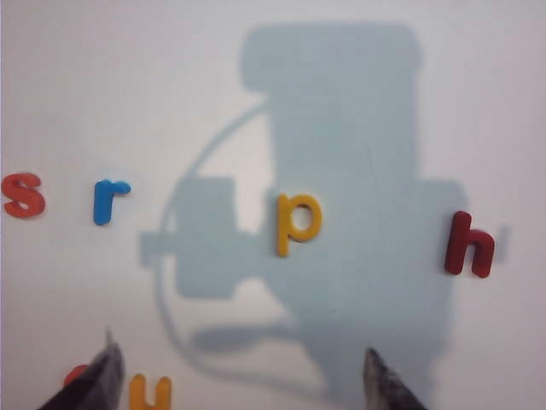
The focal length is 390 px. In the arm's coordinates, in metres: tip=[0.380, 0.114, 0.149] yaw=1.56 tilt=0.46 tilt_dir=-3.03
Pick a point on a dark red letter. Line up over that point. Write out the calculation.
Dark red letter: at (463, 237)
Spot straight below the gripper: (276, 254)
Error right in the picture ≈ 0.093 m
Error up in the picture ≈ 0.013 m
Picture right, in the arm's axes = (cos(yaw), sin(yaw)) = (cos(1.56), sin(1.56)) = (0.011, 1.000)
Picture up, in the arm's axes = (-sin(yaw), cos(yaw)) = (-1.000, 0.011)
Move = error right × picture right + error up × picture up = 0.093 × (0.011, 1.000) + 0.013 × (-1.000, 0.011) = (-0.012, 0.093) m
New position = tip + move = (0.380, 0.114) + (-0.012, 0.093) = (0.368, 0.207) m
Distance to move = √((-0.012)² + 0.093²) = 0.094 m
Lined up to begin with (within 0.02 m)? 0.094 ≥ 0.02, so no
